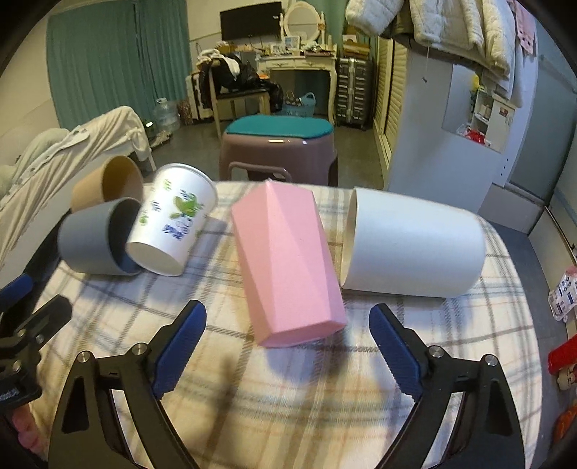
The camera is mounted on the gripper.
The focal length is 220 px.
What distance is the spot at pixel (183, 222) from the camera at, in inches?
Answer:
6.4 inches.
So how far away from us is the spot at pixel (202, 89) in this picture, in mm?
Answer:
1339 millimeters.
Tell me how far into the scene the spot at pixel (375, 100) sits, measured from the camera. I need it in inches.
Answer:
66.7 inches.
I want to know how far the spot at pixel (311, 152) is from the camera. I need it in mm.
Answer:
523 millimeters.
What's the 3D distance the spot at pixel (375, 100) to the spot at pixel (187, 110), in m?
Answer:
2.147 meters.
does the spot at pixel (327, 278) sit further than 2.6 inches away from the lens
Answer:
Yes.
